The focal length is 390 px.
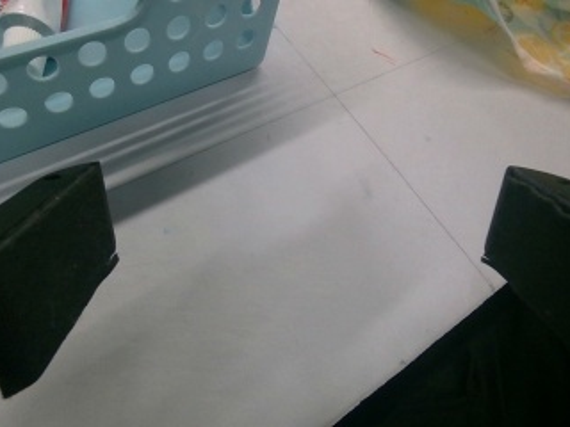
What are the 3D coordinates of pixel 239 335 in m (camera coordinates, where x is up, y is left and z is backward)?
(-0.040, 0.015, -0.128)

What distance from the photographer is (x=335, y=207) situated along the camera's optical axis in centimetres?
15.6

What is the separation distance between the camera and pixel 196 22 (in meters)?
0.135

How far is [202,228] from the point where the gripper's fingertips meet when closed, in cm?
4.8

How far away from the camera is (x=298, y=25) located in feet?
0.652

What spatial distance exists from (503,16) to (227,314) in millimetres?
239

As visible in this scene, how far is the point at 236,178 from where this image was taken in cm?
15.3

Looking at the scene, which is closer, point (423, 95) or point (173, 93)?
point (173, 93)

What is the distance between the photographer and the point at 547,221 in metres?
0.069

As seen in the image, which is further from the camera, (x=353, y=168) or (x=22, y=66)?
(x=353, y=168)

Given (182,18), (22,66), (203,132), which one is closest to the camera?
(22,66)

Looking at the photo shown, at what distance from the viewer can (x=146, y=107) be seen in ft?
0.520

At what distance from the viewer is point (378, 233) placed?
154mm

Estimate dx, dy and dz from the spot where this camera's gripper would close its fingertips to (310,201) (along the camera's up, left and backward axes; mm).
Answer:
(0, -8, -47)

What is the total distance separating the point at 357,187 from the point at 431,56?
0.328 ft

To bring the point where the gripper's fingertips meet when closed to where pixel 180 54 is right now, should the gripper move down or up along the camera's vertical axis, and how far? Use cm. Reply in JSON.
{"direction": "up", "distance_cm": 5.5}

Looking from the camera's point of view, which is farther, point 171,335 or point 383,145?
point 383,145

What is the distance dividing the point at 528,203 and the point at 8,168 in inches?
6.33

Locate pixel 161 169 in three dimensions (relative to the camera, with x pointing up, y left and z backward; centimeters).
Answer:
(1.7, 4.8, -14.9)

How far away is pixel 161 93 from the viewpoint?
156 millimetres

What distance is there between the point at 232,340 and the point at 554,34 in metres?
0.258

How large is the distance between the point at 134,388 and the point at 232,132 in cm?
10.2

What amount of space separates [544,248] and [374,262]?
80 millimetres

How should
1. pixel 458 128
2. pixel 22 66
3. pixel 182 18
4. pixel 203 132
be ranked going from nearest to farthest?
pixel 22 66 → pixel 182 18 → pixel 203 132 → pixel 458 128

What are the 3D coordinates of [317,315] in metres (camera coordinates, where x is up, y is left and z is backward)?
(-0.036, -0.011, -0.136)

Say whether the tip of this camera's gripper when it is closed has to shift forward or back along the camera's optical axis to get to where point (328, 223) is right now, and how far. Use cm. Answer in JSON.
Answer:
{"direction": "forward", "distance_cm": 4.4}

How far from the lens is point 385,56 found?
0.660 ft
